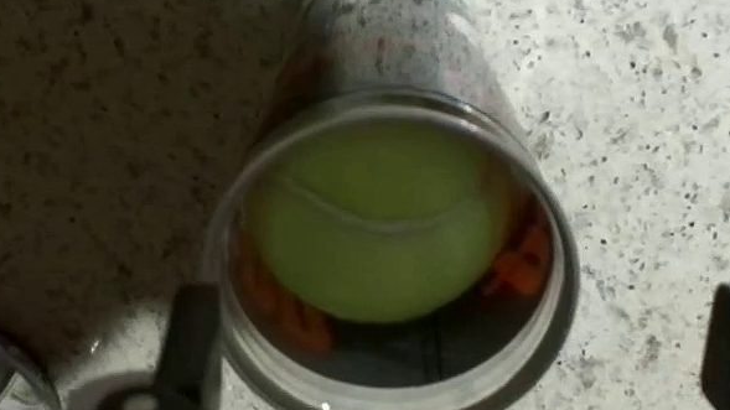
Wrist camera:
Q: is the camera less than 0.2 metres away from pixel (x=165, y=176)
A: no
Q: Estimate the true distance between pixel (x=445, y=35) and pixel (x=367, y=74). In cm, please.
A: 5.4 centimetres
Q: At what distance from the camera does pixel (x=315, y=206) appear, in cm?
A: 19.9 centimetres
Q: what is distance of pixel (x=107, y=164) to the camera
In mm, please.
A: 406 millimetres
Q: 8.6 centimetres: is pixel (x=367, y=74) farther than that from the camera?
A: yes
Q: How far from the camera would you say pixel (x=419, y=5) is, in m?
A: 0.276 metres
